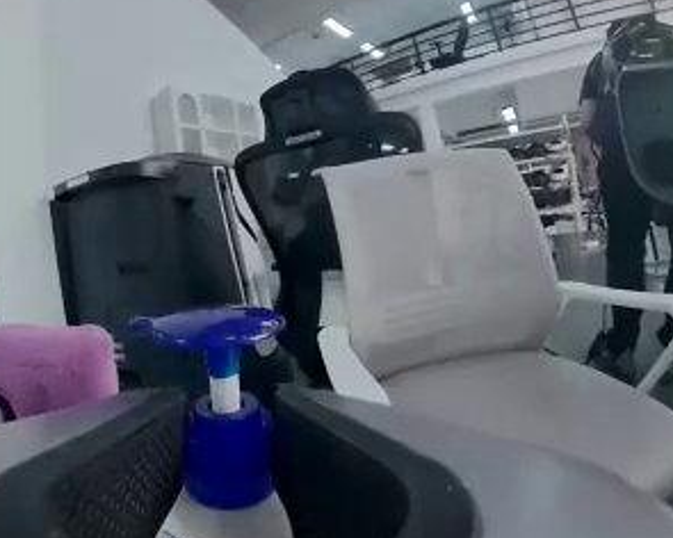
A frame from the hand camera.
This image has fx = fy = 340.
(1) Could you estimate how much farther the point at [315, 108] is from the camera than the point at [416, 390]? Tell me briefly.
Solution: About 12.8 cm.
(2) Could you estimate how much farther the point at [144, 60] is from the camera than the point at [7, 270]? Tell me briefly.
Solution: About 119.1 cm.
(3) Could you estimate how much farther the point at [484, 62] is from the camera than the point at [288, 229]? Tell me briefly.
Solution: About 361.9 cm.
(4) How much distance separates the camera from the point at [452, 217]? Tell me briefly.
Solution: The depth is 73.6 cm.
(5) What's the straight distance from the point at [288, 229] over to the point at [144, 60]? Tell me briefly.
Solution: ~219.9 cm
